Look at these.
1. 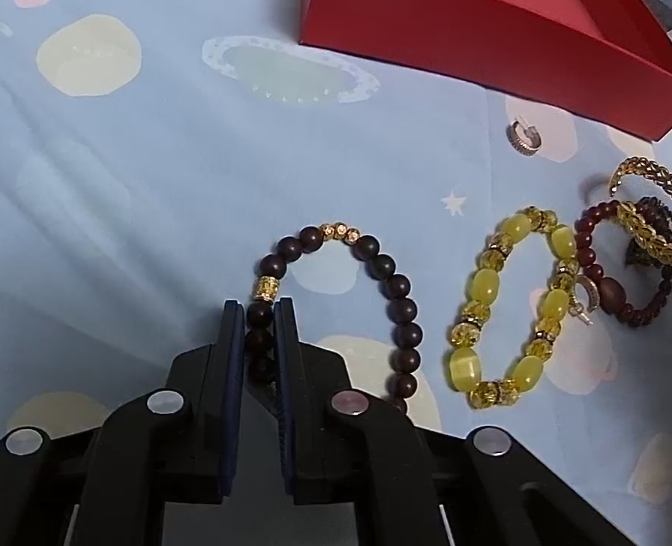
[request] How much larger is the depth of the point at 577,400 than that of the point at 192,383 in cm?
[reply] 6.9
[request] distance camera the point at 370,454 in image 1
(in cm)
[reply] 6.8
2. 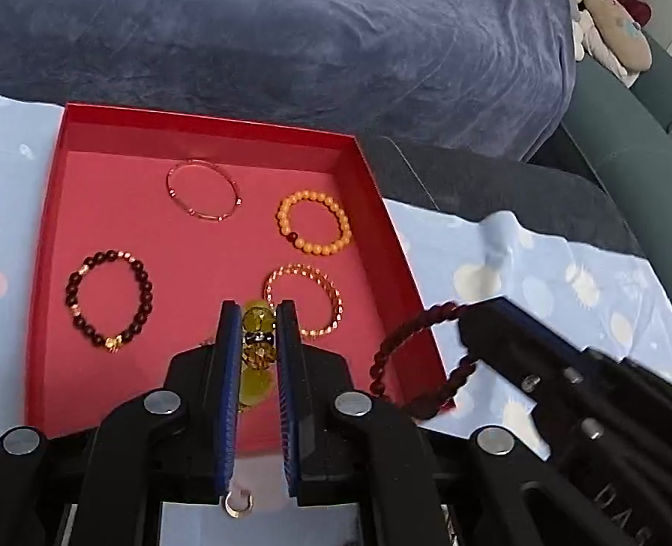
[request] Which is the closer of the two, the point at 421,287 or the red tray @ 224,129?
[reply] red tray @ 224,129
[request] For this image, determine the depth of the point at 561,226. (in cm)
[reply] 55.1
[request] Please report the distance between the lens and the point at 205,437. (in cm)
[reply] 7.6
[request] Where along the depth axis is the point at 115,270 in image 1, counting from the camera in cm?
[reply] 12.4
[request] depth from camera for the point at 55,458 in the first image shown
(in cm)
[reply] 6.3
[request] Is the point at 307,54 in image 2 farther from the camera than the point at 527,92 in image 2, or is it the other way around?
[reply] point at 527,92 in image 2
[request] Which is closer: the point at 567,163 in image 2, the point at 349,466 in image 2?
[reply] point at 349,466 in image 2
